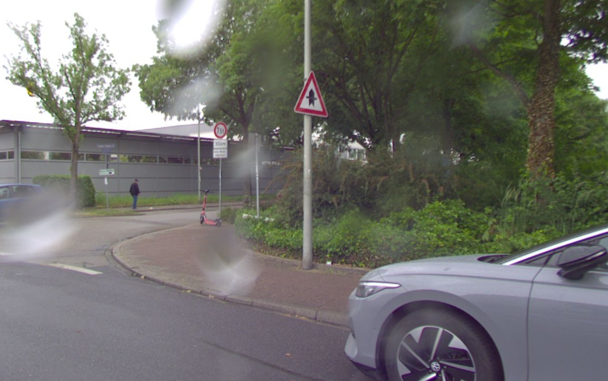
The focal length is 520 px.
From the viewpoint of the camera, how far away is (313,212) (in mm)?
11344

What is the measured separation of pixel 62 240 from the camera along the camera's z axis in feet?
43.8

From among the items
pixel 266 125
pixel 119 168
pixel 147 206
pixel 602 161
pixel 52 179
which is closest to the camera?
pixel 602 161

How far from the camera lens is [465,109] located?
18.8m

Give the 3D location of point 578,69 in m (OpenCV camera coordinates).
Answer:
(5.57, -2.44, 11.64)

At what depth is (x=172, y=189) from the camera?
40.0 meters

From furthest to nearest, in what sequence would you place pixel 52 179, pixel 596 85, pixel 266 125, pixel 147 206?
pixel 147 206, pixel 52 179, pixel 266 125, pixel 596 85

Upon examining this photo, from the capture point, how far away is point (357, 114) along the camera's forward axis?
14445 millimetres

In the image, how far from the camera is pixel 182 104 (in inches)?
741

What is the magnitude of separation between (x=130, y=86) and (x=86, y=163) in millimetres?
11046

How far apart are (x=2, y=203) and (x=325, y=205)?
11873mm

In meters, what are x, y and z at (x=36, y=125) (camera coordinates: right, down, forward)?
(-15.78, -3.71, 28.89)

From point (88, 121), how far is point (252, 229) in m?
17.3

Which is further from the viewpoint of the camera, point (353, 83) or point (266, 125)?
point (266, 125)

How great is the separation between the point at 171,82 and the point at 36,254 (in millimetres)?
9362

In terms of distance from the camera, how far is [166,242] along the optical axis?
13596 mm

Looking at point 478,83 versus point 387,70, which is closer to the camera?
point 387,70

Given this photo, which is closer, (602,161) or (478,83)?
(602,161)

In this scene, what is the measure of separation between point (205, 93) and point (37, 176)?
57.4ft

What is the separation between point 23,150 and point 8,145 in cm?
105

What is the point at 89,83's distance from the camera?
986 inches

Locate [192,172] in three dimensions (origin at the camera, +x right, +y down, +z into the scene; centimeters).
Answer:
(-913, -144, 4197)

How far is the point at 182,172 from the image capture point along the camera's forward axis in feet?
134
